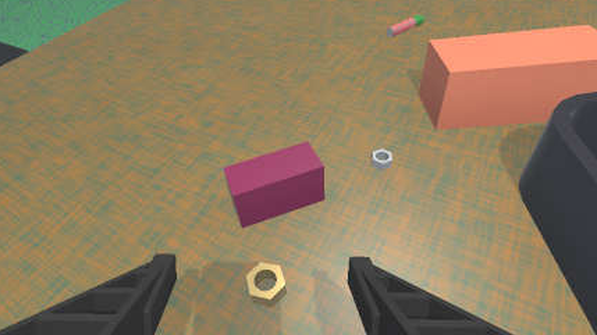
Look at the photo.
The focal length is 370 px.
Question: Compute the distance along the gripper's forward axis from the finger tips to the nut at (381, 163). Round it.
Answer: 5 in

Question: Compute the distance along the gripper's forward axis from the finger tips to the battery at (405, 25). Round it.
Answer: 12 in

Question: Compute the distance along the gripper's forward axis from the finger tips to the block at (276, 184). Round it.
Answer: 4 in

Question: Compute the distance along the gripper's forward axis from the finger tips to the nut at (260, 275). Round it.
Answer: 3 in

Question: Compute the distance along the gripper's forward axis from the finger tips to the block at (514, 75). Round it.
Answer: 6 in

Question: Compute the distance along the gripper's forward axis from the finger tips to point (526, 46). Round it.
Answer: 6 in

